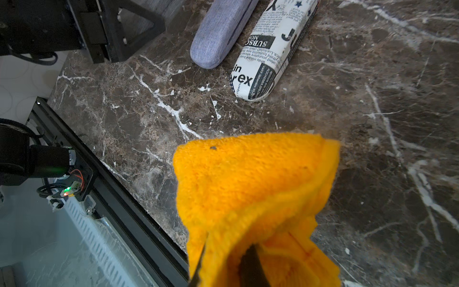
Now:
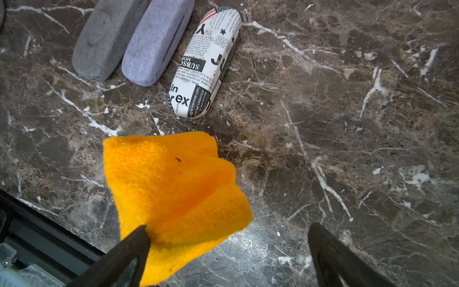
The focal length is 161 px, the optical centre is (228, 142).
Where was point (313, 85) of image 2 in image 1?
[419, 65]
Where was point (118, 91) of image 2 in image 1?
[184, 75]
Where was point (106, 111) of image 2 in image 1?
[172, 93]
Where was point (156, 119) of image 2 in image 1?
[215, 102]
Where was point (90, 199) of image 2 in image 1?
[150, 171]
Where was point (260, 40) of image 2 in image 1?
[342, 14]
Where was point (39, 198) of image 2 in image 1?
[114, 163]
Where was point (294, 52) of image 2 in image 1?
[392, 24]
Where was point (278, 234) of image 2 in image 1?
[347, 251]
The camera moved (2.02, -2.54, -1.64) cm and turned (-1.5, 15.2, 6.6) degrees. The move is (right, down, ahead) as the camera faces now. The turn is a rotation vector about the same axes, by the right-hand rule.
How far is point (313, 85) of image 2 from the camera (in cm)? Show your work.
In image 1: (419, 65)
Lens distortion: small, but non-square pixels can throw off triangulation
Depth by eye ~ 22.9 cm
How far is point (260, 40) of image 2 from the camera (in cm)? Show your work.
In image 1: (342, 14)
Lens distortion: small, but non-square pixels can throw off triangulation
Depth by eye ~ 24.6 cm
